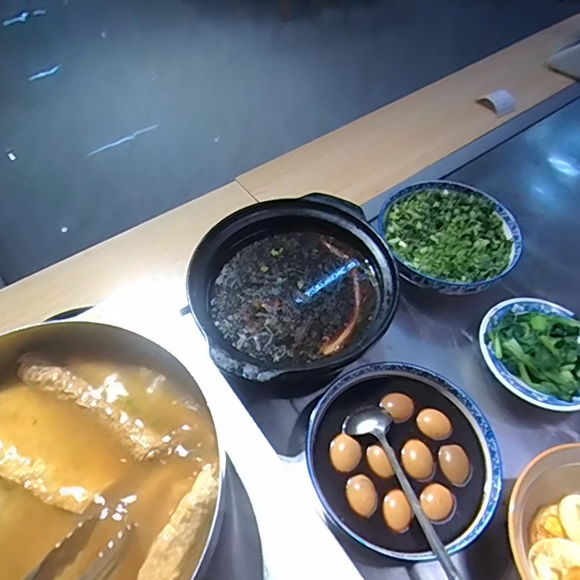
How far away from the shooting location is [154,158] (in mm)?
2004

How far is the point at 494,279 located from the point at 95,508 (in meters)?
0.58

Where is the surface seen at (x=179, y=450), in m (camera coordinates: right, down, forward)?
(-0.100, 0.145, 0.414)

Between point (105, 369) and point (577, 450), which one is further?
point (577, 450)

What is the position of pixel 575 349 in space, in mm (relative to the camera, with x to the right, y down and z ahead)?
(386, 80, 620)

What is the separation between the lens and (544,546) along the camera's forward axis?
19.56 inches

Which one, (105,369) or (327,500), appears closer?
(105,369)

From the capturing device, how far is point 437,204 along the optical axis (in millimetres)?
777

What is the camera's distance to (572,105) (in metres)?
0.97

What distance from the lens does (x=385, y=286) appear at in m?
0.64

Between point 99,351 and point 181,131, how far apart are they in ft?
6.06

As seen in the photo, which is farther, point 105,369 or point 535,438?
point 535,438

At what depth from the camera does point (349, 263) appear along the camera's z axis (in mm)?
681

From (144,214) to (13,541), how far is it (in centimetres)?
163.9

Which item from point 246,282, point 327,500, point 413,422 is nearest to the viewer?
point 327,500

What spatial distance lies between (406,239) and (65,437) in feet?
1.83

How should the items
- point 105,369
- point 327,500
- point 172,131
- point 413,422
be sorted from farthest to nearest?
point 172,131 → point 413,422 → point 327,500 → point 105,369

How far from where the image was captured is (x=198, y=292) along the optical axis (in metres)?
0.63

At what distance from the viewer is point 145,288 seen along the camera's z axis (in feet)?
2.37

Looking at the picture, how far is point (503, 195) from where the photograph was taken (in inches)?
34.25

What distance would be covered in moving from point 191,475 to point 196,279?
0.977ft

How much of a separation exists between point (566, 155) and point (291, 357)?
81.8 cm

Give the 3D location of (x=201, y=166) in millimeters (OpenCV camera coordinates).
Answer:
(-412, -575, 2142)
